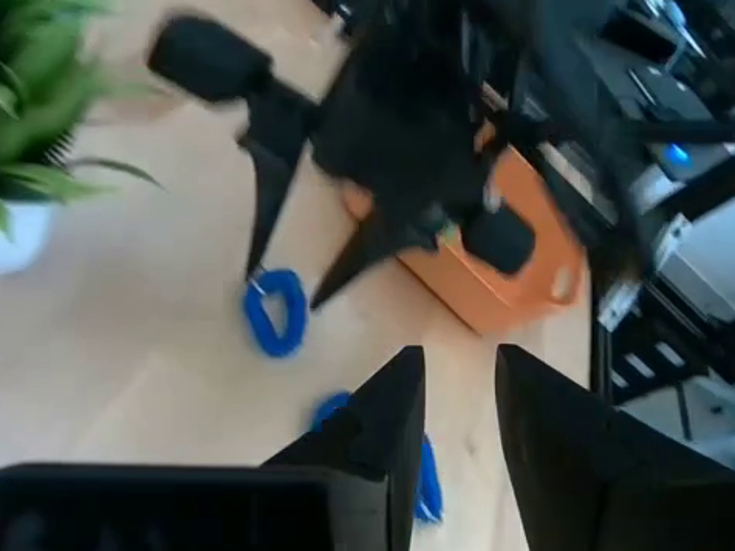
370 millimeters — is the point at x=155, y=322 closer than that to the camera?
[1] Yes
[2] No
[1] Yes
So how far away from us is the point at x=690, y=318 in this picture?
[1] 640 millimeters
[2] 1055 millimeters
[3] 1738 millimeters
[1] 640 millimeters
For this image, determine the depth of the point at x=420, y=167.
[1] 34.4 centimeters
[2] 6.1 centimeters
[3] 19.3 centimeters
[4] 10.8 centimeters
[3] 19.3 centimeters
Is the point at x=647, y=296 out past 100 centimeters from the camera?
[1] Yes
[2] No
[2] No
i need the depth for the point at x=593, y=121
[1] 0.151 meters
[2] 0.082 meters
[1] 0.151 meters
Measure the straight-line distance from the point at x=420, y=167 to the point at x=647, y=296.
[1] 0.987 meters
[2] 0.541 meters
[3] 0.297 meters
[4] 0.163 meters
[2] 0.541 meters
